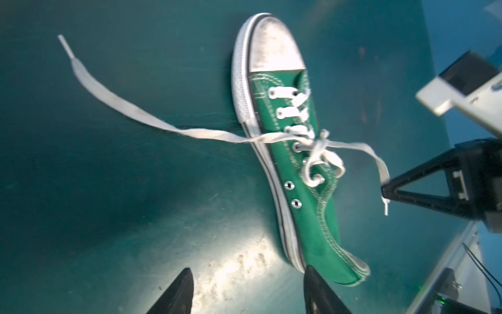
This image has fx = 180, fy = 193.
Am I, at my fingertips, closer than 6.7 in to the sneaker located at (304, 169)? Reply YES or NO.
YES.

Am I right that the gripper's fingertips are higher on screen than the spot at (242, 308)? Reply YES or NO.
YES.

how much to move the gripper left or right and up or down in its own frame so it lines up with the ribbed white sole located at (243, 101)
Left 0.002 m, then up 0.066 m.

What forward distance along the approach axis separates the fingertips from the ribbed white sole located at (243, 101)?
Roughly 0.111 m.

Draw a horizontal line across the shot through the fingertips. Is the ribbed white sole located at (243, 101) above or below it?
Above.

